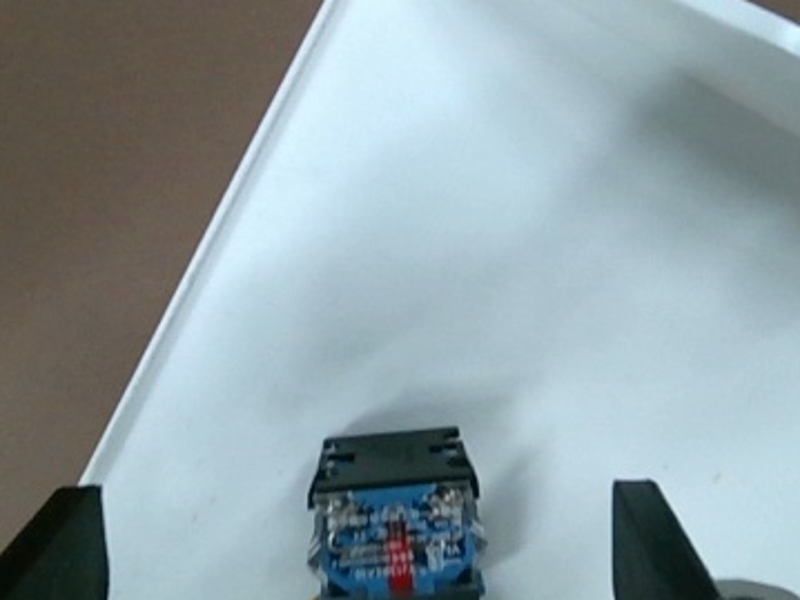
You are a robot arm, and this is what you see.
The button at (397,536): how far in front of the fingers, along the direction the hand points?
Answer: Around 1.1 centimeters forward.
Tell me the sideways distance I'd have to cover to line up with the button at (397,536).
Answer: Probably 0.7 centimeters to the right.
